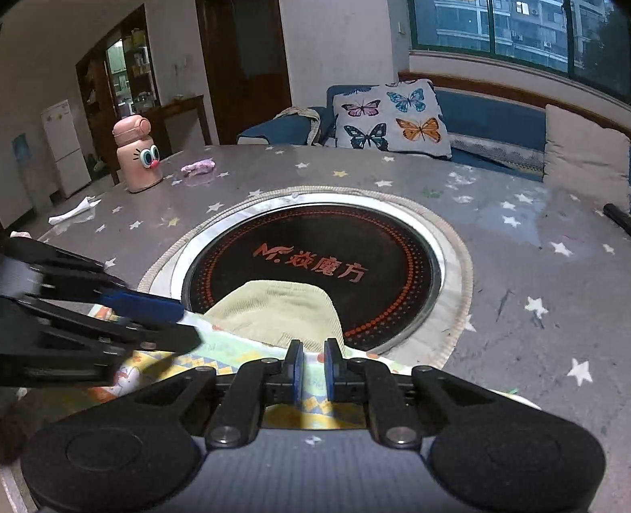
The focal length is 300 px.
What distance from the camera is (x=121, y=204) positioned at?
0.472 m

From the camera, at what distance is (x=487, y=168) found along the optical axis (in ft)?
4.266

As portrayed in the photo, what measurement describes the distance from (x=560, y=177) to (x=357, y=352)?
163.3 centimetres

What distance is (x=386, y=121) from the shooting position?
55.83 inches

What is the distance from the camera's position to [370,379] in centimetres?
8.4

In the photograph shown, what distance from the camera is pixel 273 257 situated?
0.942ft

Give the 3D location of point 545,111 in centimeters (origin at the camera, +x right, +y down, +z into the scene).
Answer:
(126.2, -82.8, 113.7)

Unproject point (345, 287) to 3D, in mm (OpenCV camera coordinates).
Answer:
(25, 25, 241)

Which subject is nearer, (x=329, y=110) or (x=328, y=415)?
(x=328, y=415)

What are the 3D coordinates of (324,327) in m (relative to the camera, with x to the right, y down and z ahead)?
(0.006, 0.046, 0.190)

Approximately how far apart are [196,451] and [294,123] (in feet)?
5.599

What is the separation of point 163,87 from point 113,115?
161.5cm

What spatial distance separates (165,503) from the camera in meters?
0.030

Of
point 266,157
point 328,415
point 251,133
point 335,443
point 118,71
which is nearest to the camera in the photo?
point 335,443

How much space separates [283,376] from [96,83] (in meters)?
4.956

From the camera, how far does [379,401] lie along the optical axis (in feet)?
0.219

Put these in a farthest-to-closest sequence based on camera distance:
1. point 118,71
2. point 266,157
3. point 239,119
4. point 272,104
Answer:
1. point 118,71
2. point 239,119
3. point 272,104
4. point 266,157

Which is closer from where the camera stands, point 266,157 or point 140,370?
point 140,370

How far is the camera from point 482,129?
139.7cm

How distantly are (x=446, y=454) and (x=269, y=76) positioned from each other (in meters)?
2.659

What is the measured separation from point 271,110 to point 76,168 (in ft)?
10.667

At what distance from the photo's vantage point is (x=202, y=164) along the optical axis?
511mm

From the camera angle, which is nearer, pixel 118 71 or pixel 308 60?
pixel 308 60
